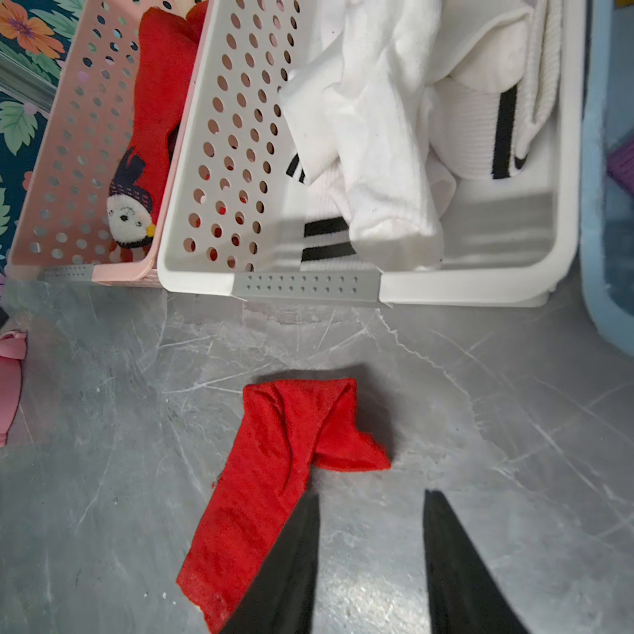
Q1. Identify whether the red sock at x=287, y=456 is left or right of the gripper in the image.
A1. left

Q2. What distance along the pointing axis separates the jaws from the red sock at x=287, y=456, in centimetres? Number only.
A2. 9.5

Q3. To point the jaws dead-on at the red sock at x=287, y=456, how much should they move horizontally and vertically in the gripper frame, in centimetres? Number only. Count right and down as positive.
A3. (-4.7, 8.6)

